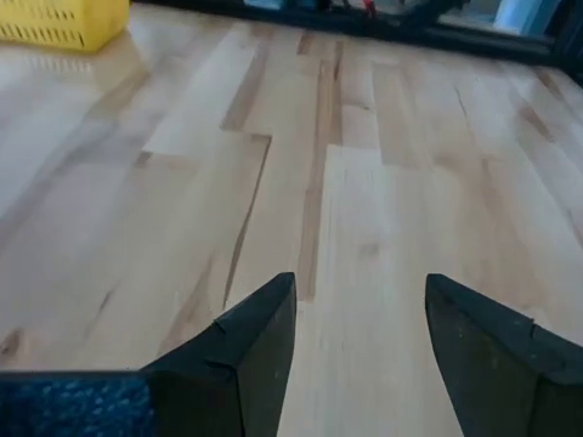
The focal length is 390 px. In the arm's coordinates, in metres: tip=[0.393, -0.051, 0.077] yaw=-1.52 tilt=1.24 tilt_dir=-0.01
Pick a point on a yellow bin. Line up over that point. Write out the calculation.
Yellow bin: pixel (75, 24)
Spot straight below the gripper: (321, 420)
Error right in the image ≈ -0.234 m
Error up in the image ≈ 0.315 m
Image right, in the arm's axes = (cos(yaw), sin(yaw)) = (cos(-1.52), sin(-1.52)) = (0.051, -0.999)
Image up, in the arm's axes = (-sin(yaw), cos(yaw)) = (0.999, 0.051)
Move = error right × image right + error up × image up = -0.234 × (0.051, -0.999) + 0.315 × (0.999, 0.051) = (0.303, 0.250) m
Goal = tip + move = (0.393, -0.051) + (0.303, 0.250) = (0.696, 0.199) m
Length of the move = √(0.303² + 0.250²) = 0.393 m
Lined up before moving (within 0.02 m)? 0.393 ≥ 0.02, so no
